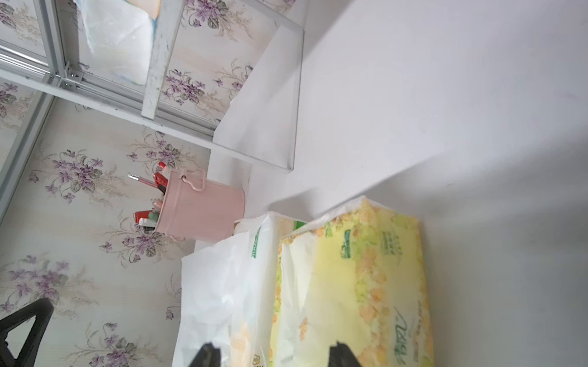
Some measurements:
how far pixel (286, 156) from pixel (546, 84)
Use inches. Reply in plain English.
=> I'd say 9.7 inches.
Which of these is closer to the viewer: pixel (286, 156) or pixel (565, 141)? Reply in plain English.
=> Should be pixel (565, 141).
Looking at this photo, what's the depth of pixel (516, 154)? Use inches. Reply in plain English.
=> That's 5.7 inches.
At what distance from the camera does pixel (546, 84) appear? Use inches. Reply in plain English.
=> 5.6 inches or so.
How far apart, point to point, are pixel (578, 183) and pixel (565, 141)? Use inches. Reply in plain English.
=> Straight line: 0.7 inches.
